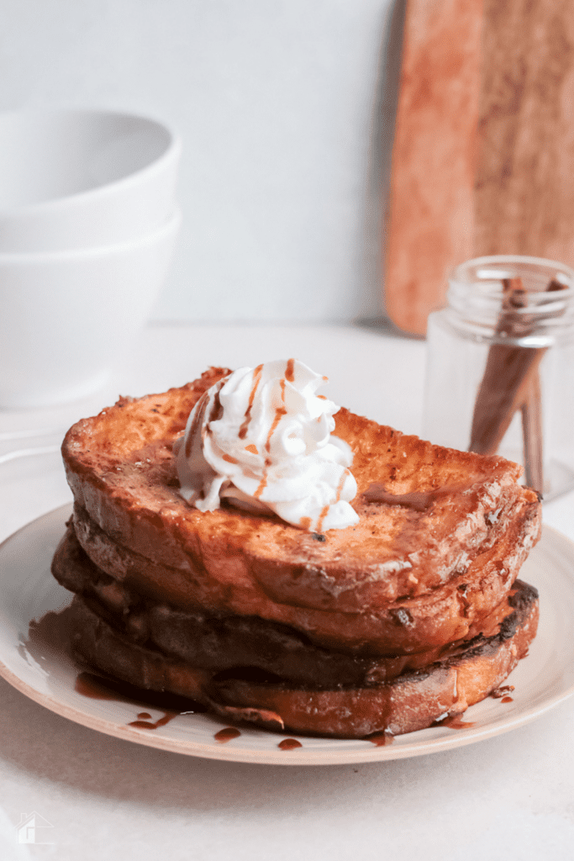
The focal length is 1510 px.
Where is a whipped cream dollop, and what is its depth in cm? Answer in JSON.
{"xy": [268, 449], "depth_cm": 41.2}
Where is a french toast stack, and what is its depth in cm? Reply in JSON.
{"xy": [297, 585], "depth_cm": 38.3}
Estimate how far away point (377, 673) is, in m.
0.39
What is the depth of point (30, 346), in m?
0.61
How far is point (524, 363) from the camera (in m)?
0.57
